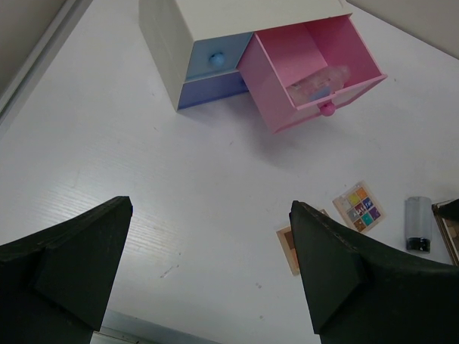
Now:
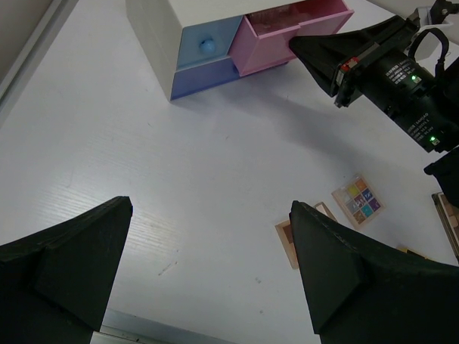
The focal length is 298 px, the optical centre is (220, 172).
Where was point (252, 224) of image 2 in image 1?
[253, 229]
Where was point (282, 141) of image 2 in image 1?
[285, 148]
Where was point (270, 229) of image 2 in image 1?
[271, 235]
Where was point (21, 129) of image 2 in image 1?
[29, 129]
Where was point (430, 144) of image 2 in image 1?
moved
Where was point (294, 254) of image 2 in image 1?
[295, 260]
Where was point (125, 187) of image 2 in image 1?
[130, 189]
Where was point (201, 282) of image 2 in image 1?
[202, 286]
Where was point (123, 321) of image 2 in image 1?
[124, 323]
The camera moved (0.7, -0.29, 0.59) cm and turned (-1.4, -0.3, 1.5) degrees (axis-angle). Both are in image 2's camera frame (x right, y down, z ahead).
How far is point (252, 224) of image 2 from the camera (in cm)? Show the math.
Match in image 1: (253, 229)
Lens distortion: small
With the camera's turn undone = (253, 229) rotated by (1.4, 0.3, -1.5) degrees = (256, 221)
Disparity in x = 256 - 252 = 4 px, too small to triangulate
Estimated depth ~ 42.6 cm
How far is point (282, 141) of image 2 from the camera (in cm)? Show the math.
Match in image 1: (285, 148)
Lens distortion: small
With the camera's turn undone = (285, 148) rotated by (1.4, 0.3, -1.5) degrees = (286, 139)
Disparity in x = 286 - 282 = 4 px, too small to triangulate
Estimated depth ~ 47.6 cm
